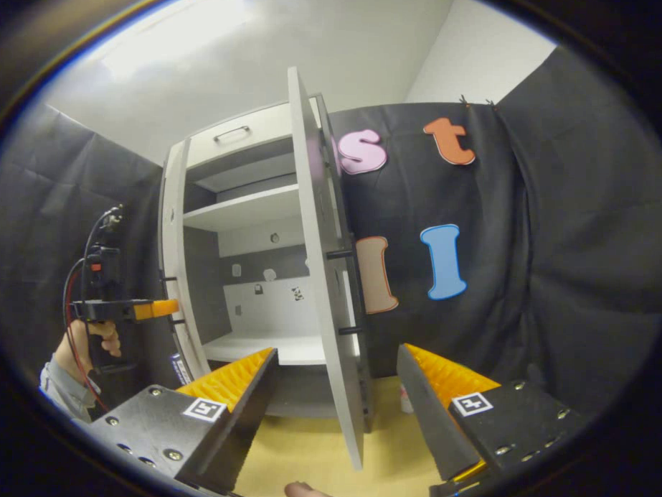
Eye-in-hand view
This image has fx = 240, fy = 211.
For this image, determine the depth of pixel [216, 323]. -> about 74.5 centimetres
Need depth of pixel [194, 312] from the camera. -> about 63.0 centimetres
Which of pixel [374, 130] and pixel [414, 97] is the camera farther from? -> pixel [414, 97]
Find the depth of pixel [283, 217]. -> about 83.5 centimetres
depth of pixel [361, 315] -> about 46.5 centimetres
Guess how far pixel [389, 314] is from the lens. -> about 83.8 centimetres
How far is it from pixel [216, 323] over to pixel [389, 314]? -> about 66.2 centimetres
